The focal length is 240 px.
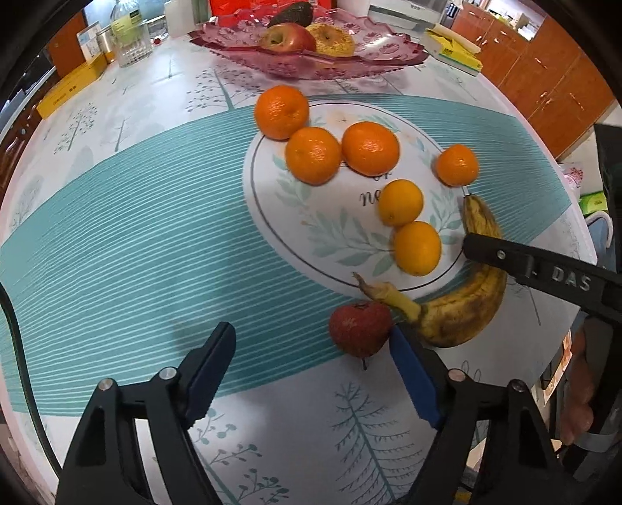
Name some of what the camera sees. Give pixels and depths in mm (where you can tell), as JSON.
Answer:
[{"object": "red apple", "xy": [285, 39]}, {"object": "glass jar", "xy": [132, 39]}, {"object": "pink glass tray", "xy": [350, 59]}, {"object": "red strawberry-like fruit", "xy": [360, 329], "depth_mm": 110}]

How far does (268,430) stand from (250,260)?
0.105m

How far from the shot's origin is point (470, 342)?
14.4cm

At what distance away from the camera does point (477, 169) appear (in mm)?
159

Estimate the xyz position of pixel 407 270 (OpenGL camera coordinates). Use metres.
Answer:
(0.061, -0.004, -0.141)

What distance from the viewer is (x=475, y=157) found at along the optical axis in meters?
0.158

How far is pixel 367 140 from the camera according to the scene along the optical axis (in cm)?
14.7

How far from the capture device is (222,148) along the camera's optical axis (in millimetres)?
170

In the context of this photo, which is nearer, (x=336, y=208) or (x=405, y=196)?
(x=405, y=196)

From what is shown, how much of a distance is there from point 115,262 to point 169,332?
0.071 metres

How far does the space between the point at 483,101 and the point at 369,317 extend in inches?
19.34

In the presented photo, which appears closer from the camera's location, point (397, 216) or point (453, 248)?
point (397, 216)

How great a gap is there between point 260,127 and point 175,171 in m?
0.076

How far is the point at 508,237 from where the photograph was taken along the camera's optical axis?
181 millimetres

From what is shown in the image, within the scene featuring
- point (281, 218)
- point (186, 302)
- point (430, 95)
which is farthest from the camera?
point (430, 95)

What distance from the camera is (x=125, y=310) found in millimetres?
124

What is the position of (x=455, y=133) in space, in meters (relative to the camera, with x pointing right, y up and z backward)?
(0.178, 0.160, -0.220)

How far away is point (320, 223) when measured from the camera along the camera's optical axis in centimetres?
15.8
